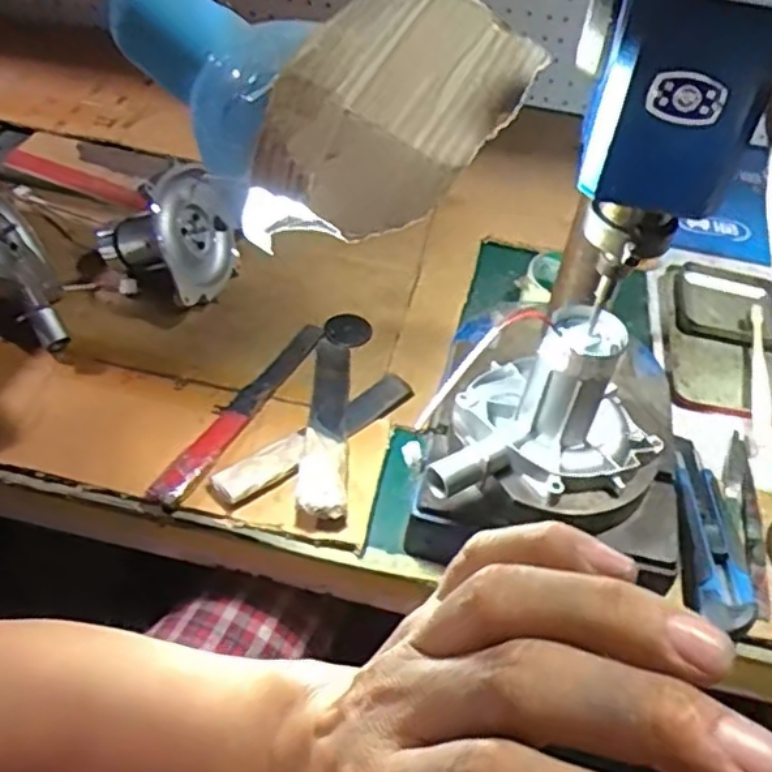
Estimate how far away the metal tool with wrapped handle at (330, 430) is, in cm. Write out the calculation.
Edge pixels: (346, 314), (318, 519)
Physical span ≈ 18.0 cm
Apparent span = √((346 - 318)² + (519 - 314)²) = 207 px
Focal length ≈ 780 px
Depth = focal length × physical span / apparent span = 780 × 18.0 / 207 = 67.8 cm
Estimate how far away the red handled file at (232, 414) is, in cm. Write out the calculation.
Edge pixels: (322, 329), (155, 503)
Physical span ≈ 20.8 cm
Apparent span = √((322 - 155)² + (503 - 329)²) = 241 px
Depth = focal length × physical span / apparent span = 780 × 20.8 / 241 = 67.3 cm
